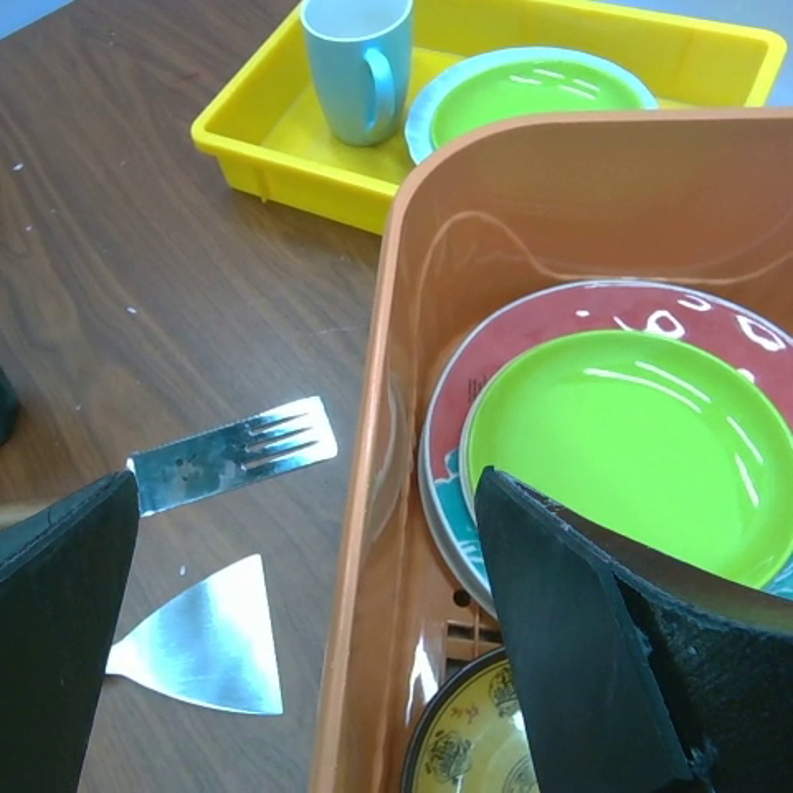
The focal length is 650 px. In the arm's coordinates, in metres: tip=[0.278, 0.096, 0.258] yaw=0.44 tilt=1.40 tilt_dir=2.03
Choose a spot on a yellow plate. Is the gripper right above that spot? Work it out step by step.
Yellow plate: pixel (468, 747)
Going straight down, the gripper lands at: (340, 575)
Offset right in the image ≈ 0.044 m
Offset up in the image ≈ -0.046 m
Image right, in the arm's axes = (cos(yaw), sin(yaw)) = (cos(0.44), sin(0.44)) = (0.905, 0.426)
Image up, in the arm's axes = (-sin(yaw), cos(yaw)) = (-0.426, 0.905)
Move = offset right × image right + offset up × image up = 0.044 × (0.905, 0.426) + (-0.046) × (-0.426, 0.905) = (0.059, -0.023) m
Goal = tip + move = (0.278, 0.096) + (0.059, -0.023) = (0.337, 0.073) m
Length of the move = √(0.059² + (-0.023)²) = 0.063 m
Lined up (within 0.02 m)? 0.063 ≥ 0.02, so no
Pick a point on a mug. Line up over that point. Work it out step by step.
Mug: pixel (357, 40)
Going straight down, the gripper lands at: (340, 575)
Offset right in the image ≈ 0.016 m
Offset up in the image ≈ 0.387 m
Image right, in the arm's axes = (cos(yaw), sin(yaw)) = (cos(0.44), sin(0.44)) = (0.905, 0.426)
Image up, in the arm's axes = (-sin(yaw), cos(yaw)) = (-0.426, 0.905)
Move = offset right × image right + offset up × image up = 0.016 × (0.905, 0.426) + 0.387 × (-0.426, 0.905) = (-0.150, 0.357) m
Goal = tip + move = (0.278, 0.096) + (-0.150, 0.357) = (0.128, 0.453) m
Length of the move = √((-0.150)² + 0.357²) = 0.387 m
Lined up before the move (within 0.02 m)? 0.387 ≥ 0.02, so no
